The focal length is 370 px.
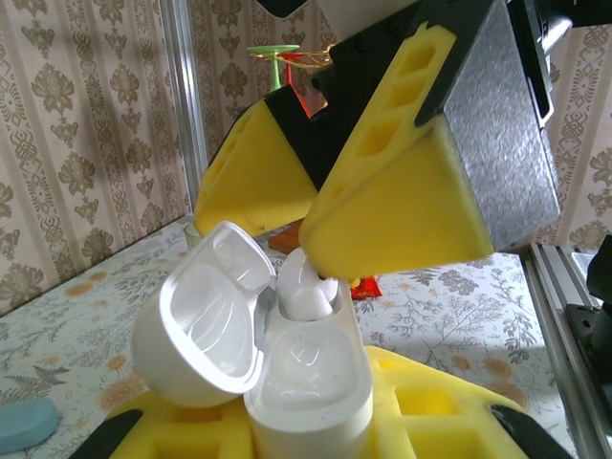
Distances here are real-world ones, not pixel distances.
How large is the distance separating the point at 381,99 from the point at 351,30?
65 mm

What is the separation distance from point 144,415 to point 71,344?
0.502 m

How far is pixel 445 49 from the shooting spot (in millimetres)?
80

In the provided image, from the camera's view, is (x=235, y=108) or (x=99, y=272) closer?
(x=99, y=272)

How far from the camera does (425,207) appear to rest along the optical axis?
7.5 cm

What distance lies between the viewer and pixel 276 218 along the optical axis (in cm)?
16.2

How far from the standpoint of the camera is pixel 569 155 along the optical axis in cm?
62.2

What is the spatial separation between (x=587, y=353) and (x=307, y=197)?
432 mm

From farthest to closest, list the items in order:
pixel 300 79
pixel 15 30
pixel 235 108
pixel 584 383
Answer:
pixel 235 108 > pixel 300 79 > pixel 15 30 > pixel 584 383

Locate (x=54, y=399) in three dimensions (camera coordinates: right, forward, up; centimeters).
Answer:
(-26.8, 38.8, -17.8)

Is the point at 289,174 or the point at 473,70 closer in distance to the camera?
the point at 473,70

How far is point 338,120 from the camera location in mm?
170

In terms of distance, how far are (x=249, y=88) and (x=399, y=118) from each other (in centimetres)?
76.7

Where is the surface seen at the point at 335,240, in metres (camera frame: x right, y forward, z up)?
(0.006, 0.081, -0.002)

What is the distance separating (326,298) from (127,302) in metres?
0.548

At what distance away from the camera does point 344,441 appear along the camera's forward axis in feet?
0.175

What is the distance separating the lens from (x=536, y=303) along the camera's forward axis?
52.8cm

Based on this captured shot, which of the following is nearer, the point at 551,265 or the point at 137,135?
the point at 551,265

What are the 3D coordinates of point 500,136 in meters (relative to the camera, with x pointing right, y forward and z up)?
(0.041, 0.079, 0.020)

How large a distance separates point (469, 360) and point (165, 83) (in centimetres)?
76.2

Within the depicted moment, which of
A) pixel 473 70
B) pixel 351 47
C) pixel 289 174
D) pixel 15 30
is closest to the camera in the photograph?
pixel 473 70

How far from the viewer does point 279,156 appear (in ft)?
0.531

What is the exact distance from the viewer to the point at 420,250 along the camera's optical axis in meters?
0.080
